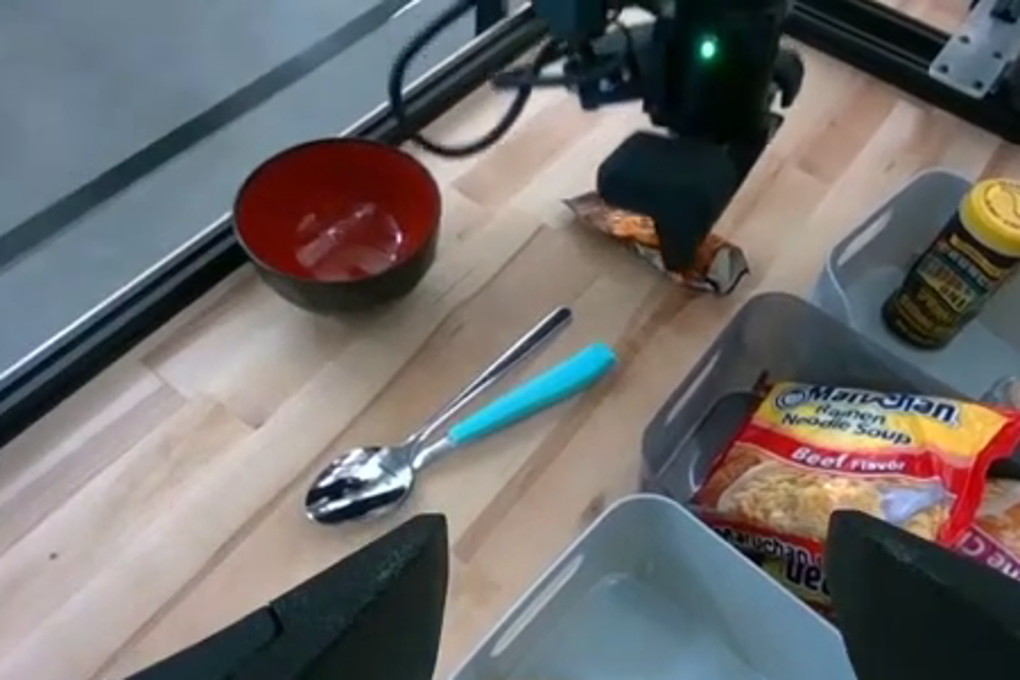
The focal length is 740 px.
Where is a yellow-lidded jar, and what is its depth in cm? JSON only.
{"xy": [964, 260], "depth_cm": 41.5}
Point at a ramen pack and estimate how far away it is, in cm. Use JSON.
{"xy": [862, 455], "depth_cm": 34.8}
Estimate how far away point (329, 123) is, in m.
1.80
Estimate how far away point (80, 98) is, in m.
1.77
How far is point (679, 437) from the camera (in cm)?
41.8
